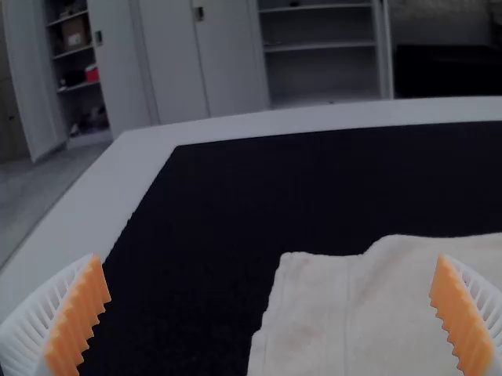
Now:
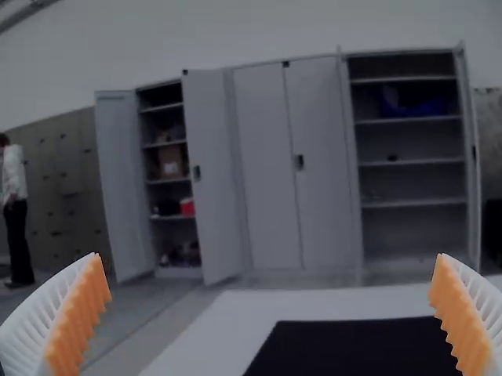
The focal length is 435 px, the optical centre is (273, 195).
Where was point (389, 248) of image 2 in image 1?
[296, 92]
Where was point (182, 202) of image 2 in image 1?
[86, 70]
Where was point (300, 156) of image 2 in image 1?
[200, 8]
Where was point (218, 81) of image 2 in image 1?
out of view
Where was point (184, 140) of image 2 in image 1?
[86, 10]
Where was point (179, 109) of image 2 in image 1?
out of view
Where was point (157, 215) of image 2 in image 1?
[64, 88]
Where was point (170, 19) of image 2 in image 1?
out of view
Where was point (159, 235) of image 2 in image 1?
[68, 106]
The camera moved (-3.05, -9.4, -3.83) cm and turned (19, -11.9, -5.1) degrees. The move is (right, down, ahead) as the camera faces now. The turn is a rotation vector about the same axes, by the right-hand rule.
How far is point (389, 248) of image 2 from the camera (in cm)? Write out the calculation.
In image 1: (296, 92)
Lens distortion: small
With the camera's turn undone = (296, 92) rotated by (-19, 11.9, 5.1) degrees = (391, 244)
Shift in y = 244 - 248 = -4 px, too small to triangulate
Depth ≈ 397.8 cm
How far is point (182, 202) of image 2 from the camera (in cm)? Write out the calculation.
In image 1: (86, 70)
Lens distortion: too large to triangulate
Depth ≈ 408.6 cm
